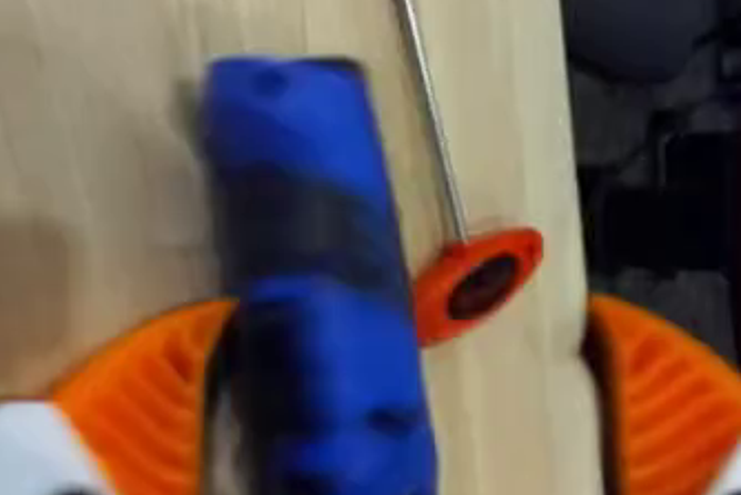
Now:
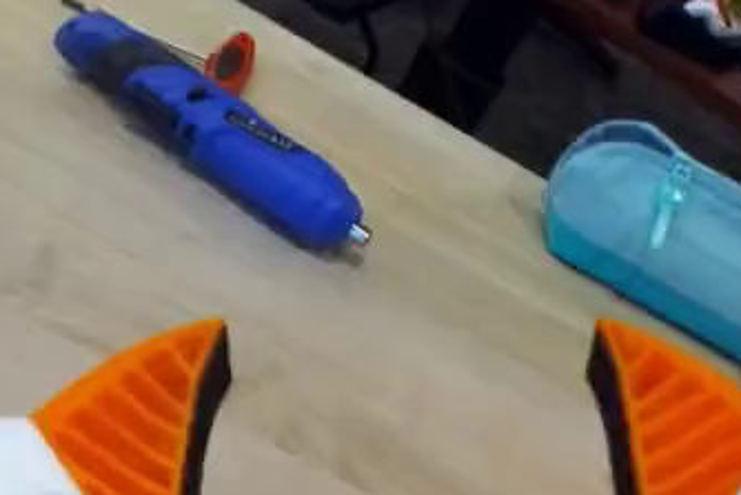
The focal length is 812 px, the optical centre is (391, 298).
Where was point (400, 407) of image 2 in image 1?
hidden
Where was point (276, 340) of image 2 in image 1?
hidden
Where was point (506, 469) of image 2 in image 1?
out of view
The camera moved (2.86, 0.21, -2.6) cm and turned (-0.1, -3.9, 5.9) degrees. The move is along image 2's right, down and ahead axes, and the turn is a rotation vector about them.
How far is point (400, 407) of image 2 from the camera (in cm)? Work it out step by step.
Same point in image 1: hidden, so can't triangulate
Depth by eye ≈ 29.8 cm
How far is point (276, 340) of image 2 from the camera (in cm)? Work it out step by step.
Same point in image 1: hidden, so can't triangulate
Depth by eye ≈ 26.2 cm
